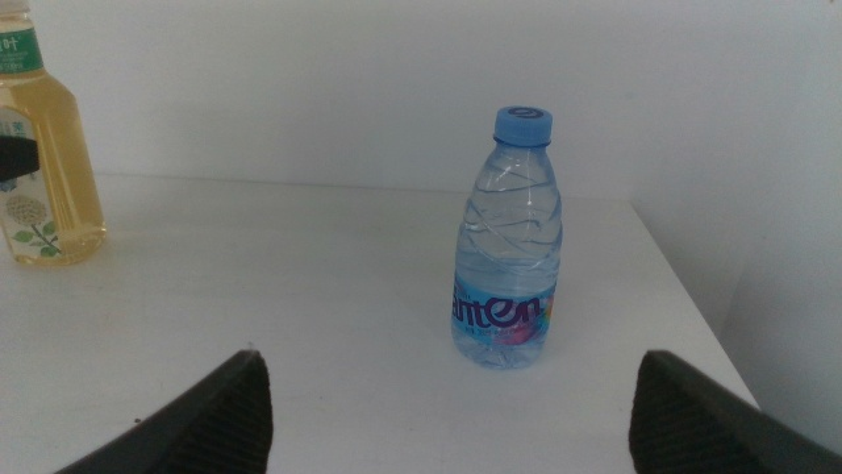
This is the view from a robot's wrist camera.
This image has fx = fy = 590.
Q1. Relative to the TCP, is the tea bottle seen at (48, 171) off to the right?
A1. No.

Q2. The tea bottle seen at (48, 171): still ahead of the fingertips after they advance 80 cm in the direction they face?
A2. No.

